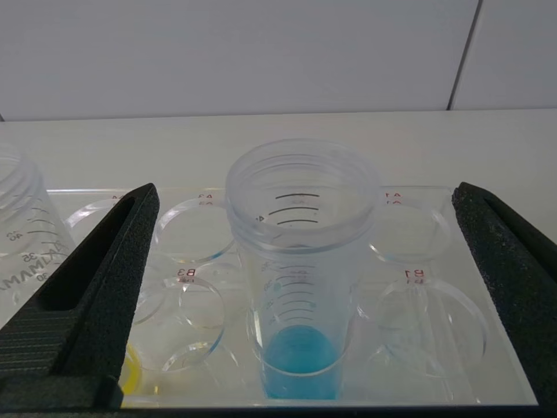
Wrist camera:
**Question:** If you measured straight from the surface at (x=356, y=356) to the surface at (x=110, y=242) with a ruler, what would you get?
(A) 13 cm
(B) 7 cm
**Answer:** (A) 13 cm

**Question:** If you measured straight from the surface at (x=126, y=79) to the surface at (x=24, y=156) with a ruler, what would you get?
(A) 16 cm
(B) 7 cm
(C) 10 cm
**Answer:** (C) 10 cm

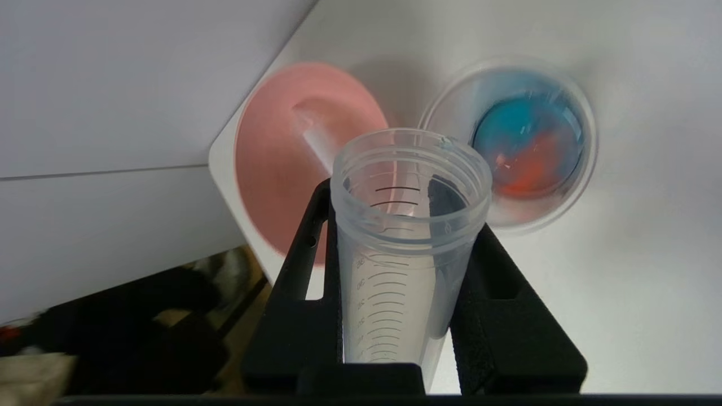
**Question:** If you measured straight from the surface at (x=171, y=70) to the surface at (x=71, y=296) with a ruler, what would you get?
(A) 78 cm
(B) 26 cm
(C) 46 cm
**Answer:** (C) 46 cm

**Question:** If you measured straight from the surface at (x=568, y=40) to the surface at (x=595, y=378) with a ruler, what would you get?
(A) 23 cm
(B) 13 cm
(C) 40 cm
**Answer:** (A) 23 cm

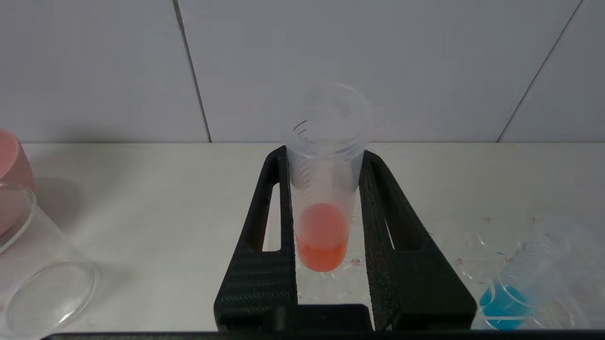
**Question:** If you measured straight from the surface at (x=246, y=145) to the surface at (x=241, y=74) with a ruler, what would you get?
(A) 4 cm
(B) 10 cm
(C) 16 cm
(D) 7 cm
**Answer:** (B) 10 cm

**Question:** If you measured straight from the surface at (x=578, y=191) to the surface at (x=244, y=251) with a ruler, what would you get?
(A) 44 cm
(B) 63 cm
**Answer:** (A) 44 cm

